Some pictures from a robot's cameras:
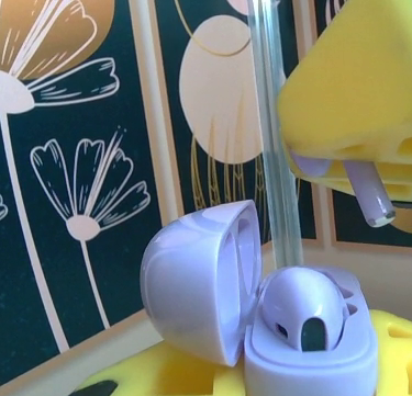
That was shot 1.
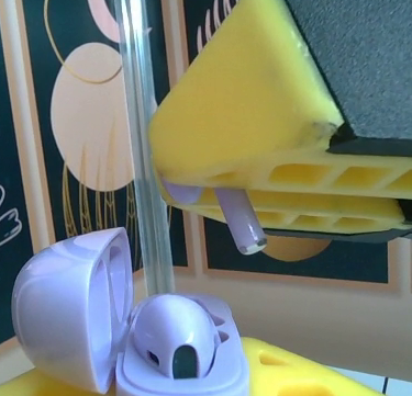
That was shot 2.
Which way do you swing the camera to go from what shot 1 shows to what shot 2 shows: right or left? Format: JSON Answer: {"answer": "right"}
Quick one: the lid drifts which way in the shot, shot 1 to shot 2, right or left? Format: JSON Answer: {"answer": "left"}
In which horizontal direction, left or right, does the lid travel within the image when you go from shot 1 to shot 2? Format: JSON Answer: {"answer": "left"}
